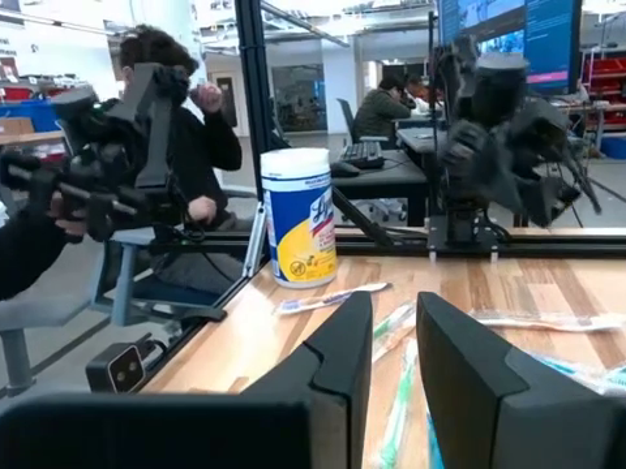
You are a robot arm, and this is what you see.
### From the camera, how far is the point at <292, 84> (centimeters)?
532.1 cm.

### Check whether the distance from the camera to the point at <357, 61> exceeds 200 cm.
yes

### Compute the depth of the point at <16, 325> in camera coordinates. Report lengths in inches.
Roughly 33.2 in from the viewpoint.

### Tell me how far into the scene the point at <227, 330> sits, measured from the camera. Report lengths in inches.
The depth is 22.8 in.

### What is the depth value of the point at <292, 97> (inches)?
Its depth is about 210.6 in.

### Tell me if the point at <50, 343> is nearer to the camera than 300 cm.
yes

